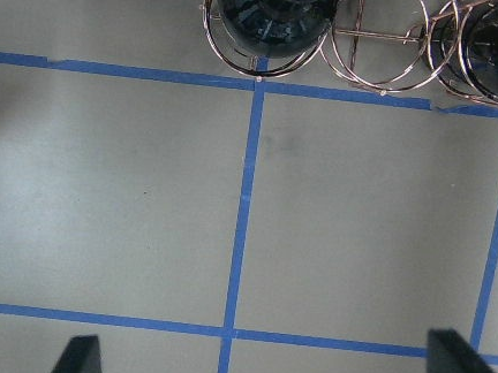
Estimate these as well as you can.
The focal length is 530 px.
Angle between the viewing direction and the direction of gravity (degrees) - 14 degrees
